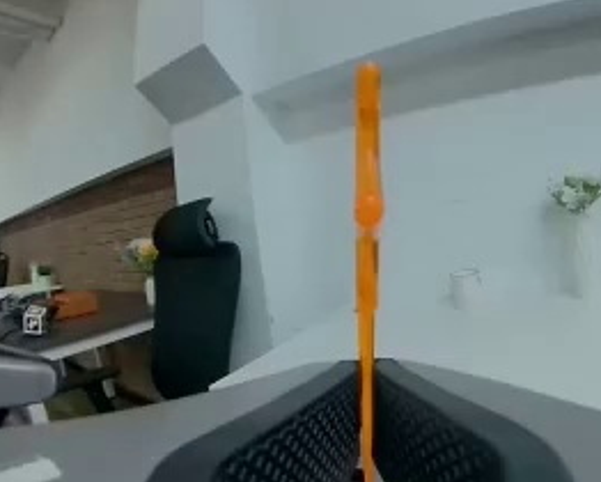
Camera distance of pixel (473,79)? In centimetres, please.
about 82.8 cm
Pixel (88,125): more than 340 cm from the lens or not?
no
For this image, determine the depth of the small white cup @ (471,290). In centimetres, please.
about 80.6 cm
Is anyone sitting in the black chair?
No, the black chair is empty.
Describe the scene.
The dark, textured fingers of a gripper hold a thin, upright orange object in the foreground. Behind it are a white surface with a pale cup and a vase of white flowers. To the left, a black office chair stands by a dark-topped desk with assorted items, near a brick wall.
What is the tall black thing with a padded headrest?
An office chair.
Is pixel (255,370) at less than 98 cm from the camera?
yes
